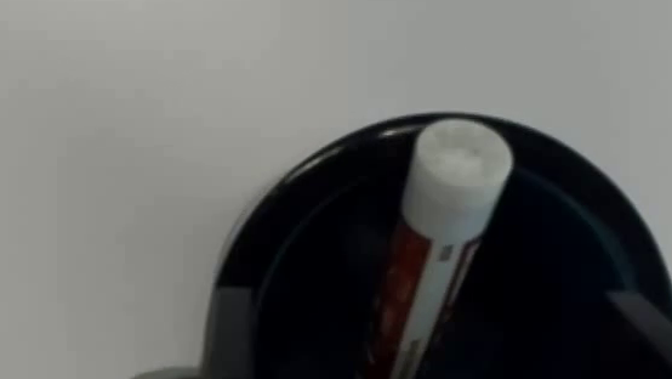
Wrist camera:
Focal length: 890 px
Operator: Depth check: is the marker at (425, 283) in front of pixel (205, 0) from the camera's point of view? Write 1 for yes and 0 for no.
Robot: 1
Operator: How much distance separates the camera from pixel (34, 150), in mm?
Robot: 256
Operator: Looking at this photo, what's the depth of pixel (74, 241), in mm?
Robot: 258
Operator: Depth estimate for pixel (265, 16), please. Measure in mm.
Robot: 269
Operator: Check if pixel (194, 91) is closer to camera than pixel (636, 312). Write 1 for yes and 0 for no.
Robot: 0
